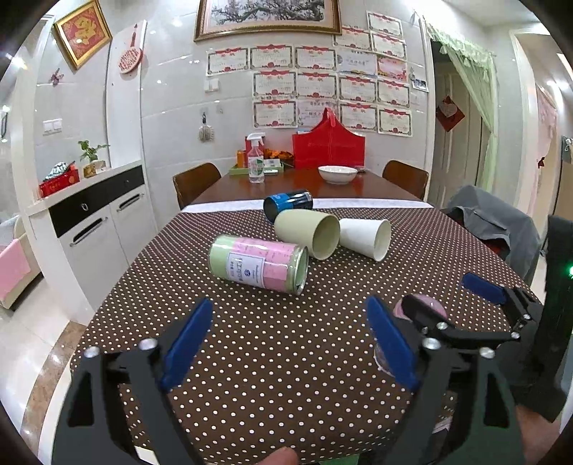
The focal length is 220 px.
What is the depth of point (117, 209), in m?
1.054
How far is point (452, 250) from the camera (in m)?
0.397
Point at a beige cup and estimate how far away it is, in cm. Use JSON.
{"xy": [297, 228], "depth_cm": 37.1}
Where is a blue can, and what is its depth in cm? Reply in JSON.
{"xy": [297, 199], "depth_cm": 52.0}
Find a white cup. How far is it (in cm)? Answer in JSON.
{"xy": [367, 238], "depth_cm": 35.3}
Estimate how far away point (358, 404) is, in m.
0.158
